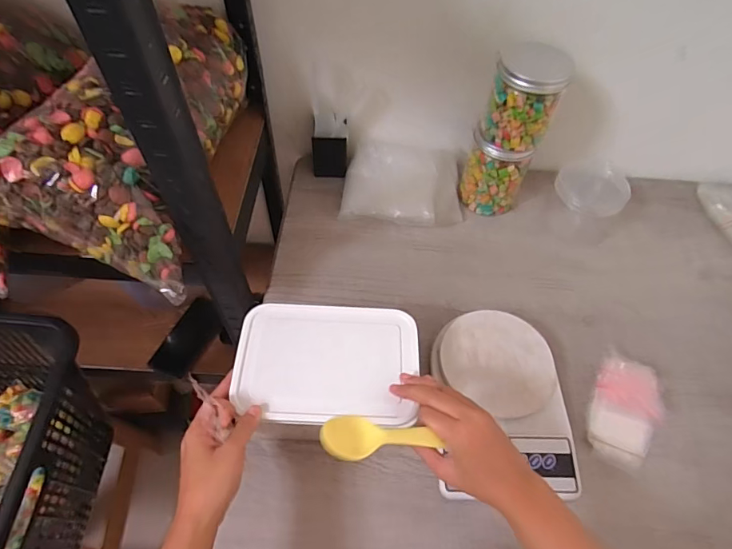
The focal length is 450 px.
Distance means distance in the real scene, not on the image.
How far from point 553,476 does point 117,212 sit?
1.712ft

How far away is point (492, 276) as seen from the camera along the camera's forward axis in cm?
65.2

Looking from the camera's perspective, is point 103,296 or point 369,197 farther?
point 103,296

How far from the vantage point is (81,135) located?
0.42 metres

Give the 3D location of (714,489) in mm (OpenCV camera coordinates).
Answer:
(378, 233, 485)

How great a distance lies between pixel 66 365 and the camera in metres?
0.55

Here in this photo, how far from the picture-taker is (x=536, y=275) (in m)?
0.66

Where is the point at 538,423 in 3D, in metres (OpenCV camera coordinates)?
(0.193, 0.167, 0.500)

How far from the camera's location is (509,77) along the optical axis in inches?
21.57

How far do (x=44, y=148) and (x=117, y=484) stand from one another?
889 mm

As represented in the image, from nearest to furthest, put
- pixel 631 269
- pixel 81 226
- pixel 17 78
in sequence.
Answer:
pixel 81 226, pixel 17 78, pixel 631 269

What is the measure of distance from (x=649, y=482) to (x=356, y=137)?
1.991 ft

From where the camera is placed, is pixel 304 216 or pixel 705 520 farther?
pixel 304 216

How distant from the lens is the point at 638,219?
0.70 metres

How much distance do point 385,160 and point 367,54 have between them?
15.3 cm

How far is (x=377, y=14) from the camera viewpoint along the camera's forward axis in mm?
629

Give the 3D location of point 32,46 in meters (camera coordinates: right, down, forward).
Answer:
(-0.421, -0.287, 0.565)

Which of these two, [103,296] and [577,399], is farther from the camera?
[103,296]

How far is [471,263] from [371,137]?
0.26 meters

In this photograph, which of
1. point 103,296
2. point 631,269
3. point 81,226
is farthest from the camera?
point 103,296

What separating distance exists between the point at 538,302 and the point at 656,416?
190mm

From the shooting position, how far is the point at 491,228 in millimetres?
706

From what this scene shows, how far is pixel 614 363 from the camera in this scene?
540mm
